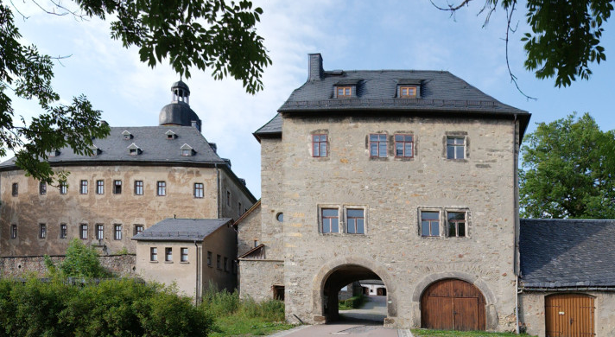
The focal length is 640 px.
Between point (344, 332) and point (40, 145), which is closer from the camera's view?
point (40, 145)

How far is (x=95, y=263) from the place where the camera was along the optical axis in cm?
3650

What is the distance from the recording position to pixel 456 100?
2600cm

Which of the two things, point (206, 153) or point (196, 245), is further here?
point (206, 153)

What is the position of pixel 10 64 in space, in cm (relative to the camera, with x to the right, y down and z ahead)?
(-375, -131, 823)

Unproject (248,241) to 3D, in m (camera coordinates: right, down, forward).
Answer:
(-3.21, 3.97, 35.05)

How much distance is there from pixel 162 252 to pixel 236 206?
19331 millimetres

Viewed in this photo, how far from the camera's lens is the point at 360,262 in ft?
82.3

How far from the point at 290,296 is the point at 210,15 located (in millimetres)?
20200

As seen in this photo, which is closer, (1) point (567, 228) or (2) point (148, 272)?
(1) point (567, 228)

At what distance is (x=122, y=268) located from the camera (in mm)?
37118

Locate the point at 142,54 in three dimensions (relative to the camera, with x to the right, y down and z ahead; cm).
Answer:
(-140, -97, 552)

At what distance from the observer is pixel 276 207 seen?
31.2 metres

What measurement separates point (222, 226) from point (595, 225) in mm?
19509

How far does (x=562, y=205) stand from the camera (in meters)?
37.3

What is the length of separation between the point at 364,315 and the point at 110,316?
23.0 metres

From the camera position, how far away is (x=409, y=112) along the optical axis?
25.6 metres

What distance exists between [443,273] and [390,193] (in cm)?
371

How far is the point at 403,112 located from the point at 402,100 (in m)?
0.71

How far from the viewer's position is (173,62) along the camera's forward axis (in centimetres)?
575

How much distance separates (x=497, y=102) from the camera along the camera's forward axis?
1029 inches

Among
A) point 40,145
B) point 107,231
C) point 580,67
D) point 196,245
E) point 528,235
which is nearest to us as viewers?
point 580,67

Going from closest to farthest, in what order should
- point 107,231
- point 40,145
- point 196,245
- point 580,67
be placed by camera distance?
point 580,67, point 40,145, point 196,245, point 107,231
